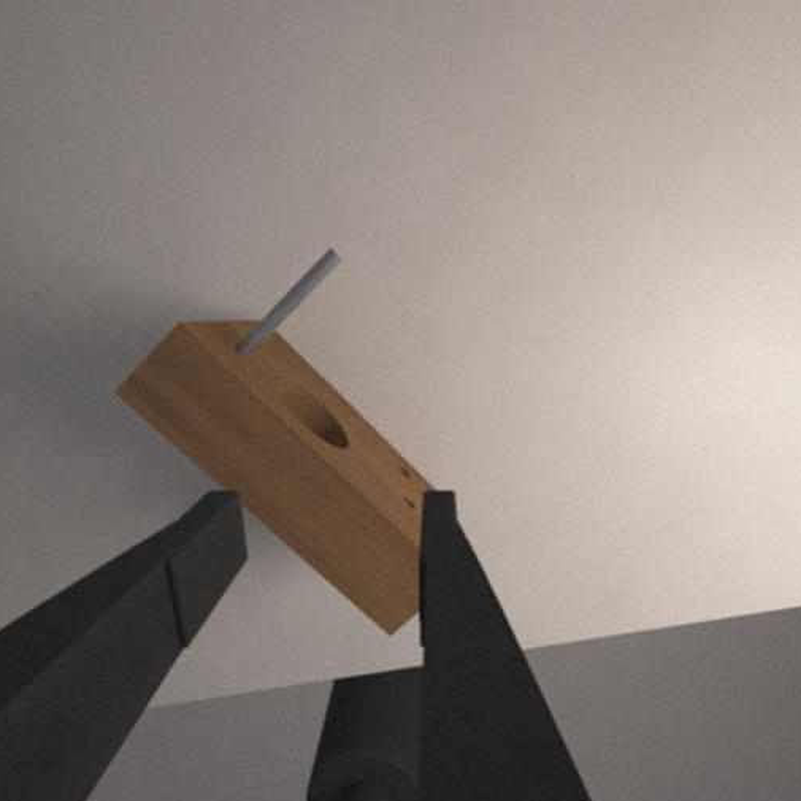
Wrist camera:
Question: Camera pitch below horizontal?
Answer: 81 deg

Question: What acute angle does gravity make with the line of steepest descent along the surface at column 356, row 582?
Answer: 90 deg

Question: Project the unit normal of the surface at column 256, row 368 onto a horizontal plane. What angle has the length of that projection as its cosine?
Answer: 0 deg

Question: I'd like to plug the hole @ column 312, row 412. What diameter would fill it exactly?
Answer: 50 mm

